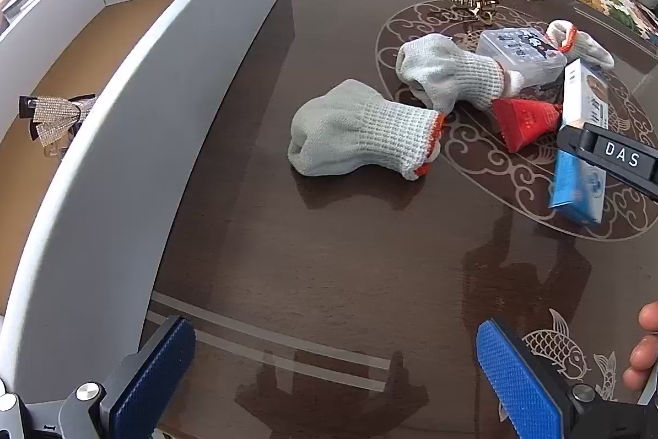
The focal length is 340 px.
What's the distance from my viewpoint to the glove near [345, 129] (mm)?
202
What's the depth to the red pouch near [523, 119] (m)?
0.232
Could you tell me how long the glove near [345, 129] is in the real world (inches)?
3.7
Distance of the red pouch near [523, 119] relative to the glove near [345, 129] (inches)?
5.9
